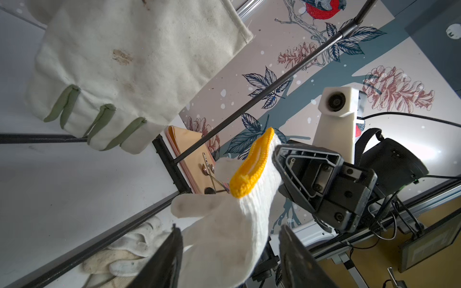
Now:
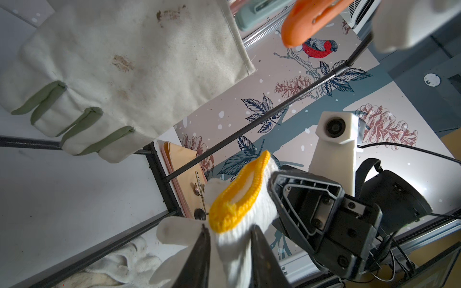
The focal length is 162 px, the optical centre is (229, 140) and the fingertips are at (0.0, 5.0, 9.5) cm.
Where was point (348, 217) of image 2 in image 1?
[346, 181]
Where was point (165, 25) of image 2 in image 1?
[151, 6]
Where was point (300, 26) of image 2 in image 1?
out of view
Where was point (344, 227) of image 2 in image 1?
[342, 190]
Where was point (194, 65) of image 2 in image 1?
[189, 44]
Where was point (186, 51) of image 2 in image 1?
[177, 30]
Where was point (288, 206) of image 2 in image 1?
[291, 173]
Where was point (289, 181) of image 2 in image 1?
[291, 153]
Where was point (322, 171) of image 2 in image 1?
[324, 143]
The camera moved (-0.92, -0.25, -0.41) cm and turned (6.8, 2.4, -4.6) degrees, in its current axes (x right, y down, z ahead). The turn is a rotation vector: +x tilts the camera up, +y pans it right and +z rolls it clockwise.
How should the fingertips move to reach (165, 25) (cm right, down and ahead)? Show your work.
Match in image 1: (151, 6)
Lens distortion: small, but non-square pixels can throw off triangulation
Estimated depth ~ 14.8 cm
Right of the camera ~ -5.8 cm
Down from the camera ~ -9.9 cm
Offset = (right, down, depth) - fingertips = (-5.8, -9.9, 14.8) - (0.0, 5.0, 9.5) = (-5.8, -14.9, 5.3) cm
Would closing now pinch that exact spot? no
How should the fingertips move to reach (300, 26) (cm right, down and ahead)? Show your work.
Match in image 1: out of view, so can't triangulate
Estimated depth ~ 8.6 cm
Right of the camera ~ 3.8 cm
Down from the camera ~ -5.7 cm
Offset = (right, down, depth) - fingertips = (3.8, -5.7, 8.6) - (0.0, 5.0, 9.5) = (3.8, -10.7, -0.9) cm
Would closing now pinch that exact spot? no
